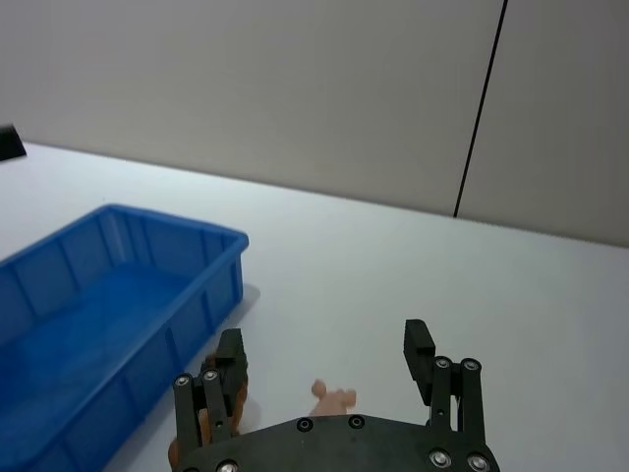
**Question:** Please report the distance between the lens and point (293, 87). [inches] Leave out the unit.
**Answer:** 21.8

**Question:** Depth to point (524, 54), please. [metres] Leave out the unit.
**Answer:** 0.437

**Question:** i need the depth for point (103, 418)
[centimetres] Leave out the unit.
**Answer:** 24.0

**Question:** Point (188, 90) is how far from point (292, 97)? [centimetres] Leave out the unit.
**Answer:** 17.8

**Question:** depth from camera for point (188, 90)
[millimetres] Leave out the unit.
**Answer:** 613

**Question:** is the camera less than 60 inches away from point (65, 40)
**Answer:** yes

